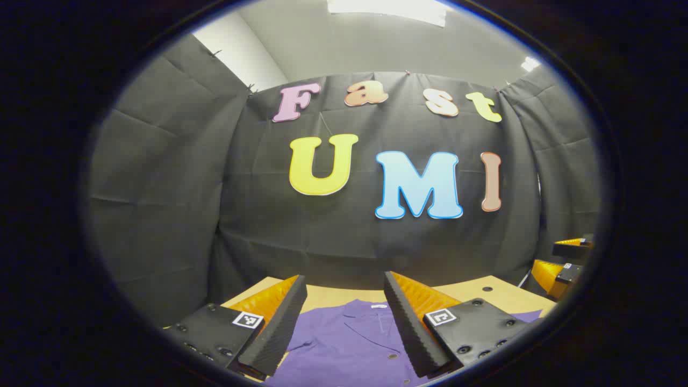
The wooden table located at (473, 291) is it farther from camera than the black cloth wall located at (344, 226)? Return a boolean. false
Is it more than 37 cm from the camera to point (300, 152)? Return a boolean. true
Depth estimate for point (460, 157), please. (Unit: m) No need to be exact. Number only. 0.59
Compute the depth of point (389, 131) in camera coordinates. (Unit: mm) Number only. 714
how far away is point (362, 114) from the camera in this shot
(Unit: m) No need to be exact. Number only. 0.77
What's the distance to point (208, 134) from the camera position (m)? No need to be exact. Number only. 0.73
